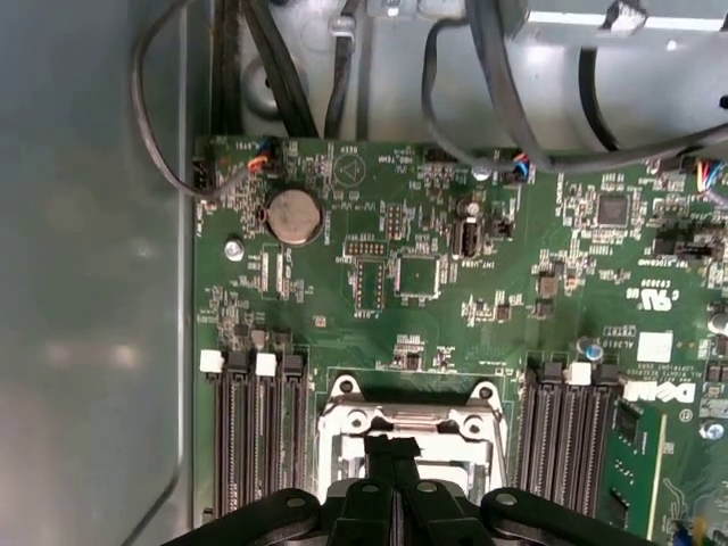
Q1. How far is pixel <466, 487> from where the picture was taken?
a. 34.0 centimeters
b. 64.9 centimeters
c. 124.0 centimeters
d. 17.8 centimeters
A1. d

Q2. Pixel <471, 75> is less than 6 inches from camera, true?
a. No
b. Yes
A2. a

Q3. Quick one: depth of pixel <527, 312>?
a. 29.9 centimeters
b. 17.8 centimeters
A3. b

